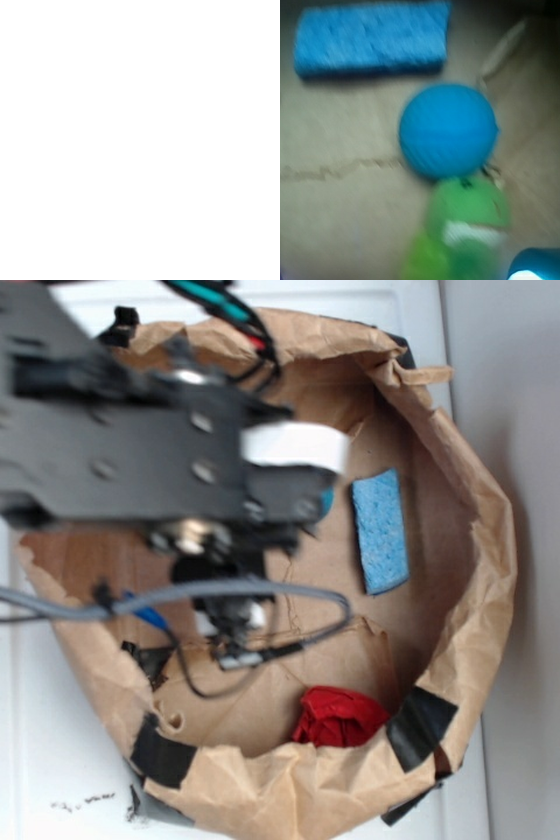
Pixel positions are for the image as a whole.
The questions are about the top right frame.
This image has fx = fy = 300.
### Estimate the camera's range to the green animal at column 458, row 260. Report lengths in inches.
4.1

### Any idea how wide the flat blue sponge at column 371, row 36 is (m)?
0.030

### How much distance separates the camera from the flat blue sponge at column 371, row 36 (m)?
0.121

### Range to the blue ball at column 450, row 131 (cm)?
10.5

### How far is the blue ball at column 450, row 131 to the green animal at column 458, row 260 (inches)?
1.8

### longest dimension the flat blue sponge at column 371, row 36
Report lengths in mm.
64

